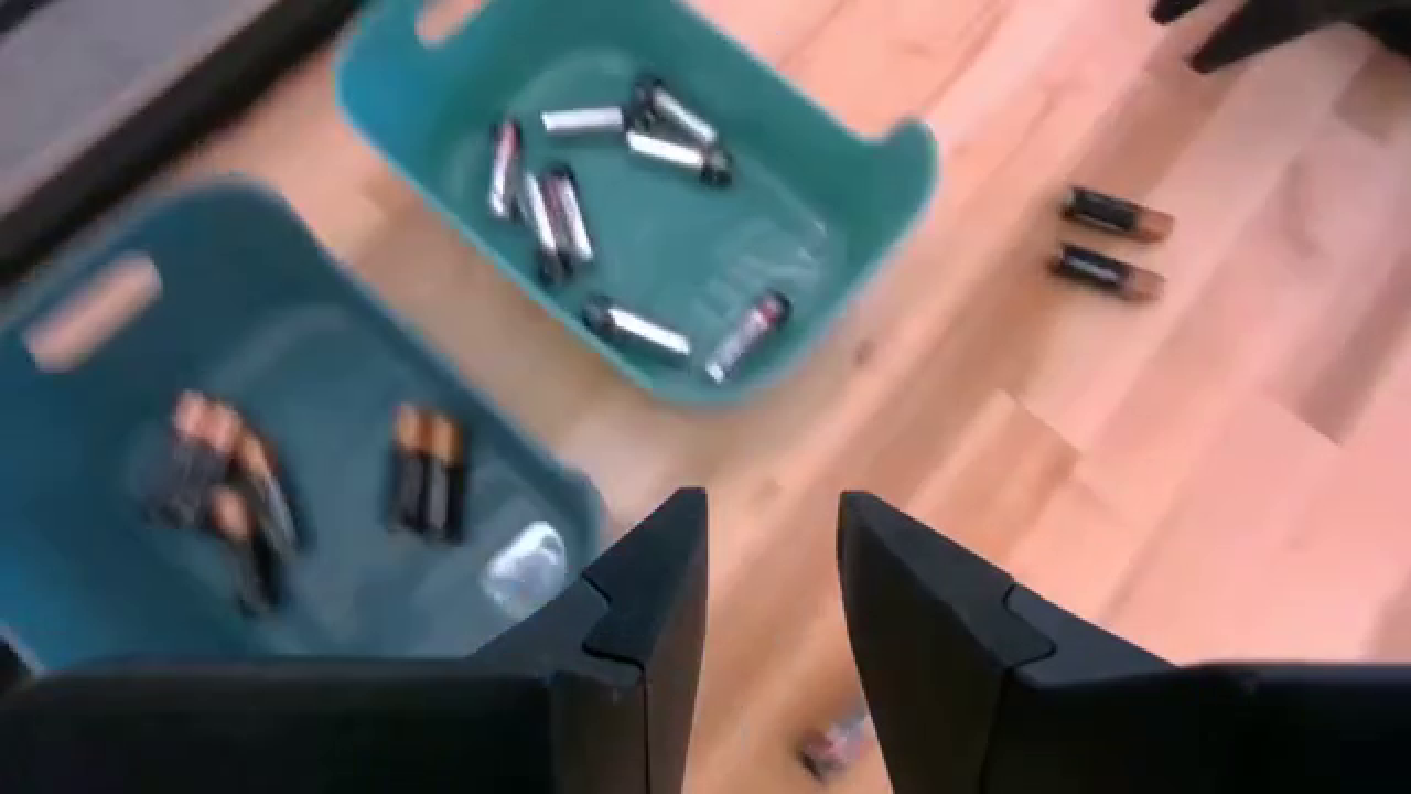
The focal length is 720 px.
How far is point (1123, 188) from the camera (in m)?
0.34
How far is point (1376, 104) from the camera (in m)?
0.36
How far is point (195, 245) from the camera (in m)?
0.26
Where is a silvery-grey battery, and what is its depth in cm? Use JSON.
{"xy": [585, 120], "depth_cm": 32.8}
